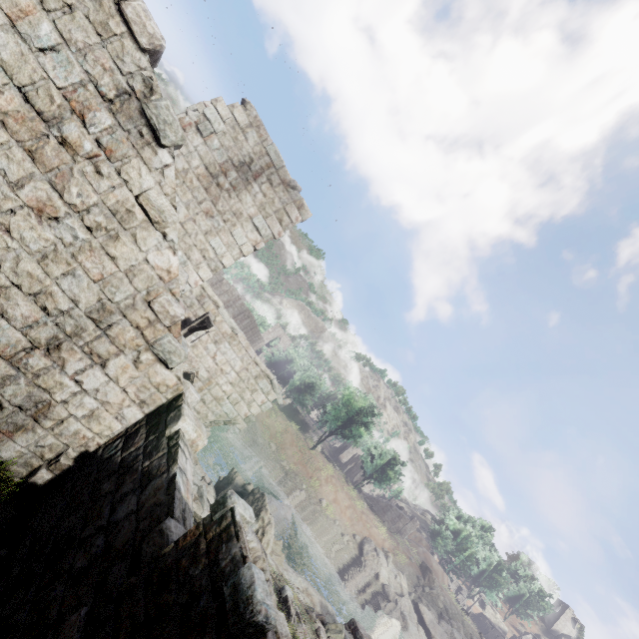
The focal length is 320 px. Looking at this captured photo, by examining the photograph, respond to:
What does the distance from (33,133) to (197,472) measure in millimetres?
12742

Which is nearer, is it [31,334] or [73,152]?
[73,152]

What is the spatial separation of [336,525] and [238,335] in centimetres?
3953

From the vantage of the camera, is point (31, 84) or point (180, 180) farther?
point (180, 180)

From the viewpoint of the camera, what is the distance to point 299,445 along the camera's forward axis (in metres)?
45.3

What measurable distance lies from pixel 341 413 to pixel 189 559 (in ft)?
152

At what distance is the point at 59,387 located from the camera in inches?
236

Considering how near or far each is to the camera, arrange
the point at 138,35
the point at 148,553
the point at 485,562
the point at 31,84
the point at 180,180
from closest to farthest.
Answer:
the point at 148,553, the point at 31,84, the point at 138,35, the point at 180,180, the point at 485,562

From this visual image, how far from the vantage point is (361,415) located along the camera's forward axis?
157ft

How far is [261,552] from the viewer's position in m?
3.89

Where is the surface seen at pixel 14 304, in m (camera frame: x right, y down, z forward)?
(-5.11, -0.26, 5.35)

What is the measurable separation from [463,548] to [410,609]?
37.8m

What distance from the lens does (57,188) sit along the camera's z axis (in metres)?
5.18

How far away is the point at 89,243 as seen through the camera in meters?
5.58

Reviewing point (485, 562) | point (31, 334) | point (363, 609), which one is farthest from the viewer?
point (485, 562)

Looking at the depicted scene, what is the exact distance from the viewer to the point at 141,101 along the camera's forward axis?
5.36m

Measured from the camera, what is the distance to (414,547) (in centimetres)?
6144

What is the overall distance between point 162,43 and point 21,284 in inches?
182

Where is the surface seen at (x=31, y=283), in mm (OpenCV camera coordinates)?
(-4846, -613, 5375)

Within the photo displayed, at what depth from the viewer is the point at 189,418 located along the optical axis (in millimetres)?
6121

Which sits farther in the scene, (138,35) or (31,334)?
(31,334)

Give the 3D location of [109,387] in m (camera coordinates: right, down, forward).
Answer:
(-4.21, 1.37, 6.39)

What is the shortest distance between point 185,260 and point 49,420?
19.7 ft
